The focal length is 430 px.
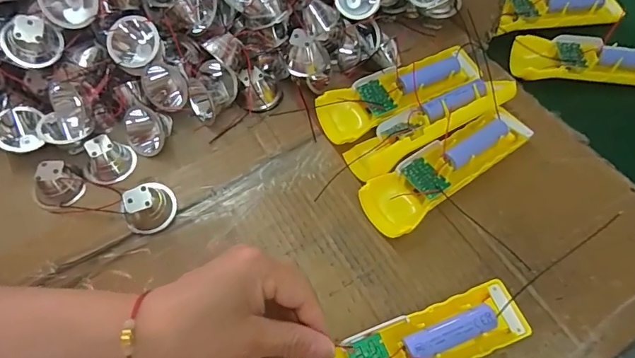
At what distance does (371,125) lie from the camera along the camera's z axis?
14.79 inches

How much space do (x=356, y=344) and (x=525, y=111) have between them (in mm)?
258

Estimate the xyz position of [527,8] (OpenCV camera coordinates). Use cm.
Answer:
(21.2, -17.2, 43.3)

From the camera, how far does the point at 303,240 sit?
34.8 cm

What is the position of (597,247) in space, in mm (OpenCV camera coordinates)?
(208, 51, 320)

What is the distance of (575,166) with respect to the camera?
35.5 centimetres

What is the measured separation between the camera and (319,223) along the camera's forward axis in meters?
0.353

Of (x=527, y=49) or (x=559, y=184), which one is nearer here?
(x=559, y=184)

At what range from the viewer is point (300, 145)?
0.387 m

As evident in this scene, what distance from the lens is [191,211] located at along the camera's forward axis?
357mm

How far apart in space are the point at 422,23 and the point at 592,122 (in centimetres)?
19.9

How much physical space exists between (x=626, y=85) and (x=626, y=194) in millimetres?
136

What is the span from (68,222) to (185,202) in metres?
0.090

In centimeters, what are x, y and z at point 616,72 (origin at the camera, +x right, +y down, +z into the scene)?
(27.4, -9.8, 39.4)

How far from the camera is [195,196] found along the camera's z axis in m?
0.362

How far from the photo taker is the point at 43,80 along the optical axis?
0.382m

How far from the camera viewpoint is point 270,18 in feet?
1.206

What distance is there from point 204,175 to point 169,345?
6.53 inches

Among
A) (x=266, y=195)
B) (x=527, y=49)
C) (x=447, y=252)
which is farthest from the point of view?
(x=527, y=49)

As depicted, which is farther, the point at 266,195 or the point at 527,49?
the point at 527,49

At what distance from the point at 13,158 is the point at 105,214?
0.106m

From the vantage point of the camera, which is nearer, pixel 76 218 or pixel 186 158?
pixel 76 218

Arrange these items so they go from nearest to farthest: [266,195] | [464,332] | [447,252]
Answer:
1. [464,332]
2. [447,252]
3. [266,195]
